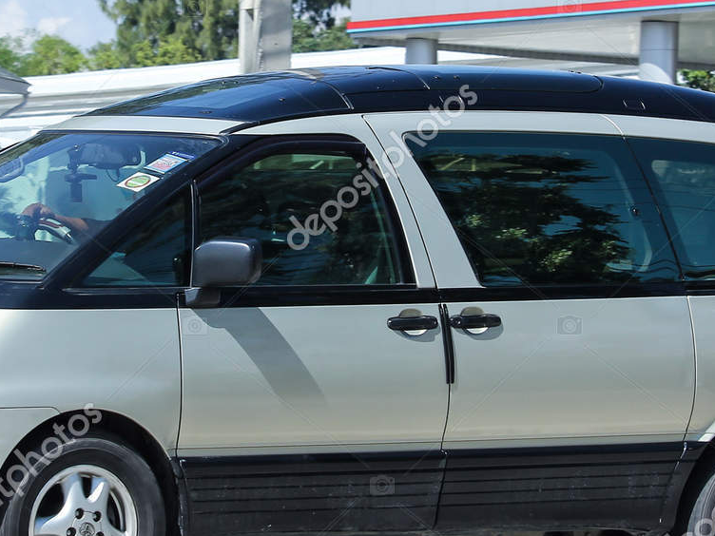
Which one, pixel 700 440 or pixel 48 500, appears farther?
pixel 700 440

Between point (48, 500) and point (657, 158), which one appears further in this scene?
point (657, 158)

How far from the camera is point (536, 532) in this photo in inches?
302

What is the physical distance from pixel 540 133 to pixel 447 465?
59.0 inches

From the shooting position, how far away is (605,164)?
8.00 m

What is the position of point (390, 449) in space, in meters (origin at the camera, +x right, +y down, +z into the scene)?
(0.13, 0.71, 7.30)

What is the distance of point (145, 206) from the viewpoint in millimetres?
7061

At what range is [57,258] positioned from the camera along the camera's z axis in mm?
6893

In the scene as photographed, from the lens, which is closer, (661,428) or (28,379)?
(28,379)

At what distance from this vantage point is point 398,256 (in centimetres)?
743

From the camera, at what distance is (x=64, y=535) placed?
6.72 m

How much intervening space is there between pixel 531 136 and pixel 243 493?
2.01 meters

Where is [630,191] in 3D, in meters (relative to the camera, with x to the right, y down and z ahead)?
(1.17, -0.33, 8.03)

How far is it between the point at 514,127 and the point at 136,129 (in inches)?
62.4

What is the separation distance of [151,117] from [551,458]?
2.16 metres

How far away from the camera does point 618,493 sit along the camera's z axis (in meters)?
7.77

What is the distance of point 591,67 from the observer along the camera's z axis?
40.3m

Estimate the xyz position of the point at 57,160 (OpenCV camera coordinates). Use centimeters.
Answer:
(-122, -44, 756)

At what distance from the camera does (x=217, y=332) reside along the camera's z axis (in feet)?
23.0

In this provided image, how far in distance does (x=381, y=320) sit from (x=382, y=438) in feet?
1.52

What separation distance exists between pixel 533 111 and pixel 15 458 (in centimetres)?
272
